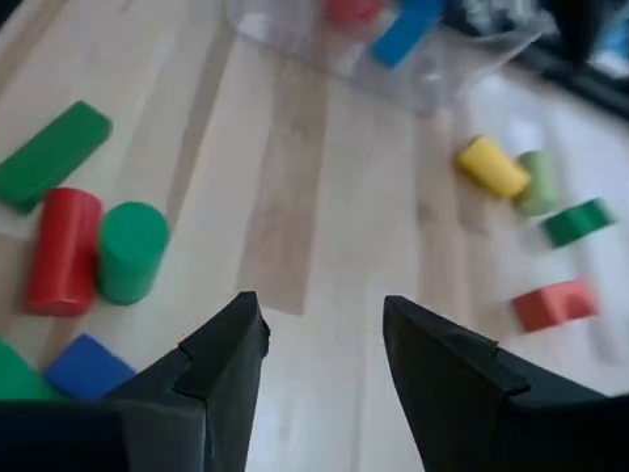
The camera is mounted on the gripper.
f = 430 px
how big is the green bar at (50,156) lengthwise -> 2.9 in
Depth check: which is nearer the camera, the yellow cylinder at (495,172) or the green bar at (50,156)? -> the green bar
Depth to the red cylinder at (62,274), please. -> 7.8 in
